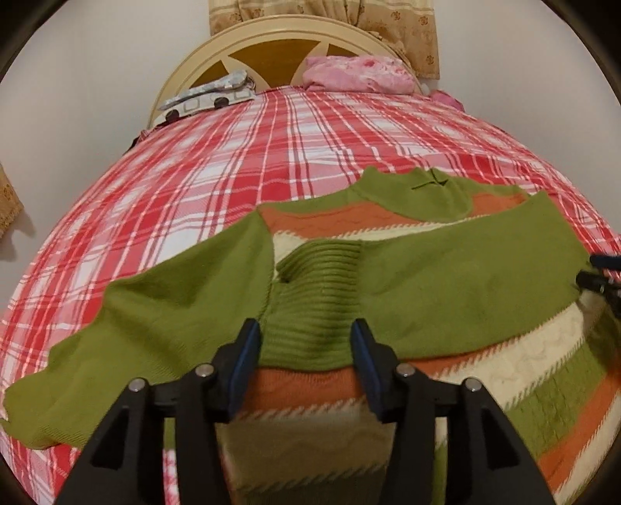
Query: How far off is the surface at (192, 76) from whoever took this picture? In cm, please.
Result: 103.6
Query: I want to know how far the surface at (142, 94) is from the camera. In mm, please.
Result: 1040
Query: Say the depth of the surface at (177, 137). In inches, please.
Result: 24.6
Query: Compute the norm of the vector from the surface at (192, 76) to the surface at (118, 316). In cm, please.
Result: 164.4
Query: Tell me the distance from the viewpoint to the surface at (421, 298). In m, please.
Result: 0.144
